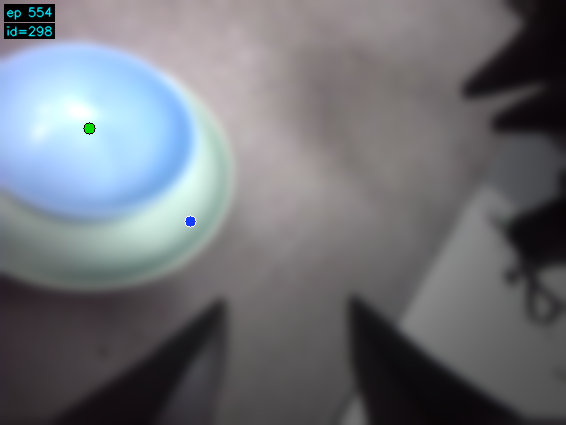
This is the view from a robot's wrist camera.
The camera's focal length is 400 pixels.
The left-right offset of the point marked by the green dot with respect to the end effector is 147 mm to the left.
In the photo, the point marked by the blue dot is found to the left of the gripper.
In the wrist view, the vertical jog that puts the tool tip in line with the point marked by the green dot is 25 mm up.
